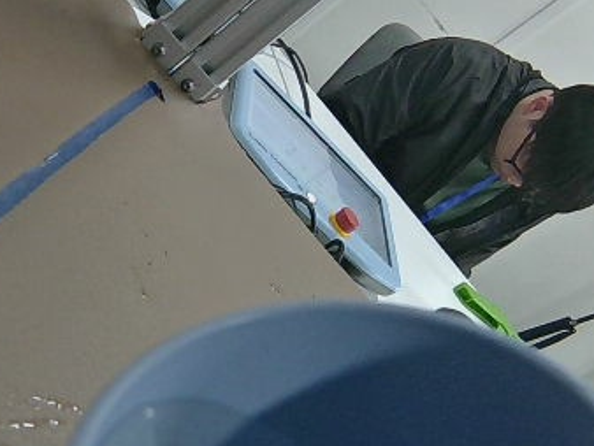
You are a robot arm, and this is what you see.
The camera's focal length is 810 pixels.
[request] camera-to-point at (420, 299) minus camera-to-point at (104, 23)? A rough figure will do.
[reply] 57 cm
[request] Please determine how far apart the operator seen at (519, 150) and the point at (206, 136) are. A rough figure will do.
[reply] 98 cm
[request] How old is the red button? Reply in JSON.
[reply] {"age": null, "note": "can't tell from the photo"}
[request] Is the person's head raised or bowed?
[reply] Bowed
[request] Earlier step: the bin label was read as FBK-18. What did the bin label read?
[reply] FBK-18
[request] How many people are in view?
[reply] There is one person in view.
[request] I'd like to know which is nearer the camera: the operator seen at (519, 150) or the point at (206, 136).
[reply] the point at (206, 136)
